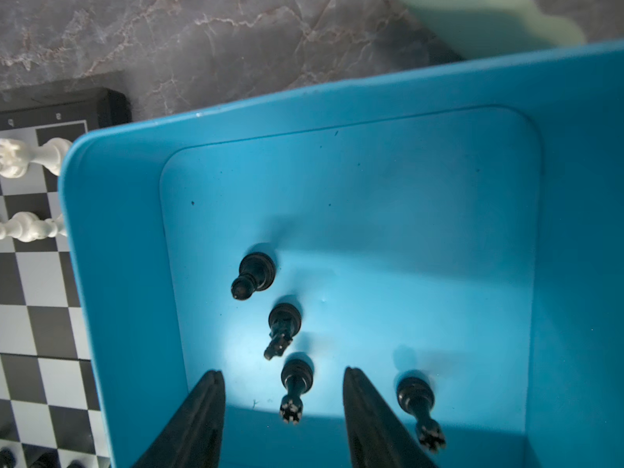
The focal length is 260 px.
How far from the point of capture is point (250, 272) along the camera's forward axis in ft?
0.40

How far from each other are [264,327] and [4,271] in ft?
0.53

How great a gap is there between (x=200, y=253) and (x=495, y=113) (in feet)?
0.50

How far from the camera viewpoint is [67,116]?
0.395ft

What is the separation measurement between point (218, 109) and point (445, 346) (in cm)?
14.2

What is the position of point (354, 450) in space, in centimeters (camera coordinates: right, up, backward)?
(1.3, -6.4, -8.6)

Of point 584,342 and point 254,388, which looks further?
point 254,388

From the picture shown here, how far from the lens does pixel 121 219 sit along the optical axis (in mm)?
108

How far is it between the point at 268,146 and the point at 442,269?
101mm

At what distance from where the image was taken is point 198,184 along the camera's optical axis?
0.442ft

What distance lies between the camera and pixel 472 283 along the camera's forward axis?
0.13 metres

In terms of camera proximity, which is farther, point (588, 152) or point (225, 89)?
point (225, 89)

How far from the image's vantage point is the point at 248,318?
0.14 meters

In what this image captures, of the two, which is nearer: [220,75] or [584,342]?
[584,342]

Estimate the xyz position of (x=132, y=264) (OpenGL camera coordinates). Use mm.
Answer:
(-84, -13, -113)

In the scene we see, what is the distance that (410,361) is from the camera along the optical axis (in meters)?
0.14

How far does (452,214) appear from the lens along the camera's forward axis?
12.8 centimetres

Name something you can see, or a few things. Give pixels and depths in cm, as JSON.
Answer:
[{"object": "blue tray", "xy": [111, 284], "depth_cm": 10.1}, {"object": "board", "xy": [6, 308], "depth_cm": 14.3}]
